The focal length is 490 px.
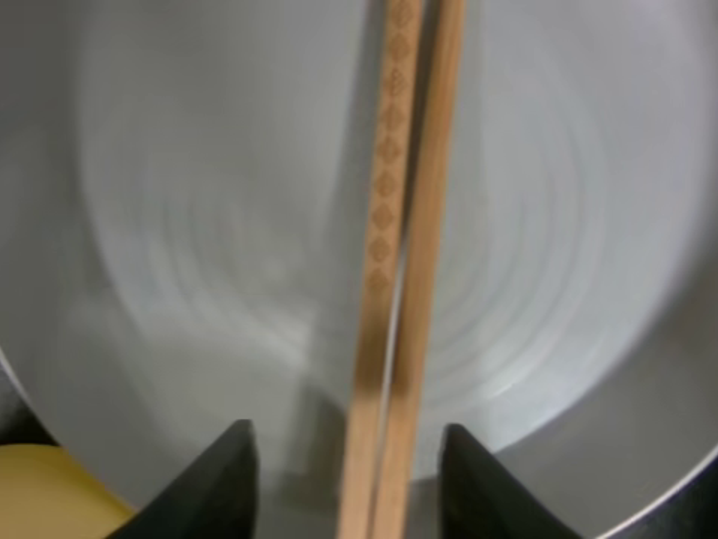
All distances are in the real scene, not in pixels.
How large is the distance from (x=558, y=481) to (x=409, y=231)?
3.03 inches

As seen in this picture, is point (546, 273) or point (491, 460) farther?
point (546, 273)

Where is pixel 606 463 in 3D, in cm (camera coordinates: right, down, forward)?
(6.2, 4.8, 12.3)

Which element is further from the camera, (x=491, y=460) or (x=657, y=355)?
(x=657, y=355)

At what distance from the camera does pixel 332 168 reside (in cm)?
12.1

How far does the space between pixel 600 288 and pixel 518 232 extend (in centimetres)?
2.6

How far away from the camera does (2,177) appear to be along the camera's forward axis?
11.1cm

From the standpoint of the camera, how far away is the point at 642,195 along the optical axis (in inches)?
4.68

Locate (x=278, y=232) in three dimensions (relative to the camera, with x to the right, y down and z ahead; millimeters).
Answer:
(-21, -9, 124)

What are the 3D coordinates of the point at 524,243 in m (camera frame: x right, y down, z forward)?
(0.041, -0.007, 0.123)

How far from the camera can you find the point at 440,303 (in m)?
0.127

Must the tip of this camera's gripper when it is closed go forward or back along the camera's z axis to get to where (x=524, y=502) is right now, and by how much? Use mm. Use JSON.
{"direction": "back", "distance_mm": 31}

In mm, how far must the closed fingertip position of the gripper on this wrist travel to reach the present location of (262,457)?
52

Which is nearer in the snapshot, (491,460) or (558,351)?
(491,460)

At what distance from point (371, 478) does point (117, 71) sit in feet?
0.380

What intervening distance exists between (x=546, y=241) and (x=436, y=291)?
0.098ft

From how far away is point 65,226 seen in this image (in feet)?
0.405

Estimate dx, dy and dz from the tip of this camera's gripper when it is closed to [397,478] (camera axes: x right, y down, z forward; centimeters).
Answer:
(1.3, 1.4, 2.0)

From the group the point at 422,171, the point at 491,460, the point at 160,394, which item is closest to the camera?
the point at 491,460

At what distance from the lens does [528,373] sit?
0.130 meters

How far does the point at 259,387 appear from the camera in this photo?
0.438ft

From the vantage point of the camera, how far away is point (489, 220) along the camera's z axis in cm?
12.2

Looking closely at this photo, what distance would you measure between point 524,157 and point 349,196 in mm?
43

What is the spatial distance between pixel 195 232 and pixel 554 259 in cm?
9.2

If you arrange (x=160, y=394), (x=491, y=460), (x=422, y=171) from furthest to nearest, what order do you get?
(x=160, y=394)
(x=422, y=171)
(x=491, y=460)

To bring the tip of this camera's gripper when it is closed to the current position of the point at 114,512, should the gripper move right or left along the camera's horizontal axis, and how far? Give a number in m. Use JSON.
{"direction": "left", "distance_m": 0.058}

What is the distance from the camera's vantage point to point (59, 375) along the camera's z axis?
12.2 centimetres
